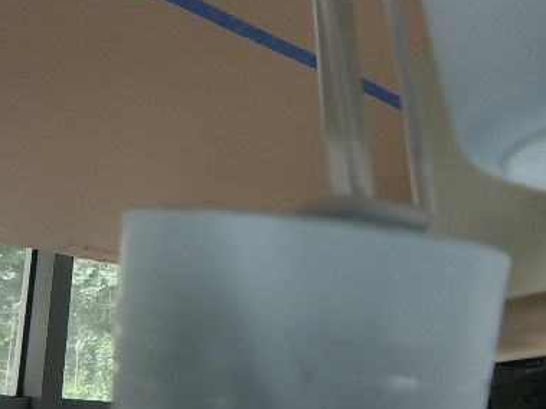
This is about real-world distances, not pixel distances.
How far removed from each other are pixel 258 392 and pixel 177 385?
12 millimetres

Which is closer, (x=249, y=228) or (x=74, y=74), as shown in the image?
(x=249, y=228)

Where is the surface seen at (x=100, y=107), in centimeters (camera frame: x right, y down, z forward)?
(-10.3, -5.8, 38.8)

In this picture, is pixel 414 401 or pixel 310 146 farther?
pixel 310 146

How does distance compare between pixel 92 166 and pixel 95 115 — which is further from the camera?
pixel 92 166

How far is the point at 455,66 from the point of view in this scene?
98mm

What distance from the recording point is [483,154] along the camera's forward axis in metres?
0.10

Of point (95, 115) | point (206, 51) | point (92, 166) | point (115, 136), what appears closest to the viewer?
point (206, 51)

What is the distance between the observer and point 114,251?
65.1 centimetres

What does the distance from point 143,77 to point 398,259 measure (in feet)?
0.95

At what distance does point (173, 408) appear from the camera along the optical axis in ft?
0.32

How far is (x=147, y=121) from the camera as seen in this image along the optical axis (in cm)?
40.8

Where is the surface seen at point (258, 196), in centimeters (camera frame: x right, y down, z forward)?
(-1.2, -0.6, 52.9)

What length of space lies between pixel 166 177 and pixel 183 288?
40.0 cm

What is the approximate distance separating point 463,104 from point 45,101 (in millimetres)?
327

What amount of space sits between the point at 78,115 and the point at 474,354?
1.103ft

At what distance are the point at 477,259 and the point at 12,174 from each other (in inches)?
16.94

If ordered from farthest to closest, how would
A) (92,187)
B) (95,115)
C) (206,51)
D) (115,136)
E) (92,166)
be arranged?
(92,187)
(92,166)
(115,136)
(95,115)
(206,51)

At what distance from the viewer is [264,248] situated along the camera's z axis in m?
0.09

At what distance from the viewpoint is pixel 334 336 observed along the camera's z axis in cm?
9.4

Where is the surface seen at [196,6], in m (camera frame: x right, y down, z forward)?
(-0.036, -0.093, 0.307)

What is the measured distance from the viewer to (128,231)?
10.7cm

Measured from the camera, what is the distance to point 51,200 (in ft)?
1.71
